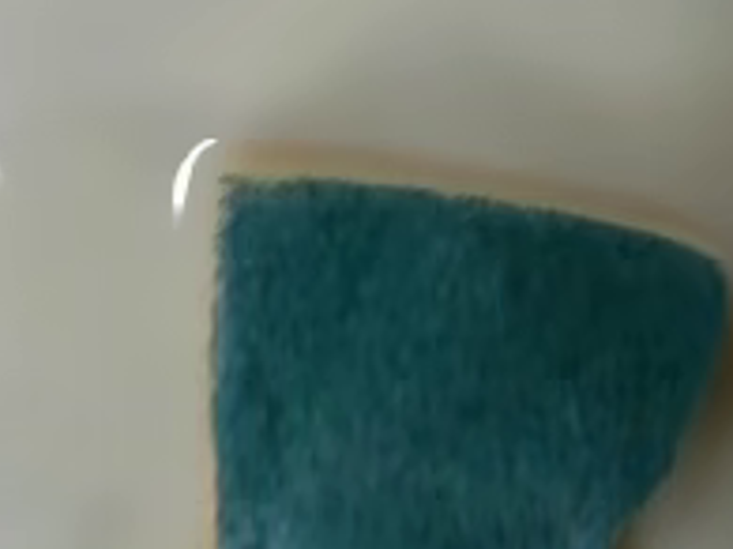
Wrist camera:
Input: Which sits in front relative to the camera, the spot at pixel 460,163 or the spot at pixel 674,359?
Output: The closer one is the spot at pixel 674,359.
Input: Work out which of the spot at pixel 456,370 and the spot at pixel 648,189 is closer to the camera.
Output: I'd say the spot at pixel 456,370.
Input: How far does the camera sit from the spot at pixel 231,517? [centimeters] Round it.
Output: Its depth is about 13 cm.
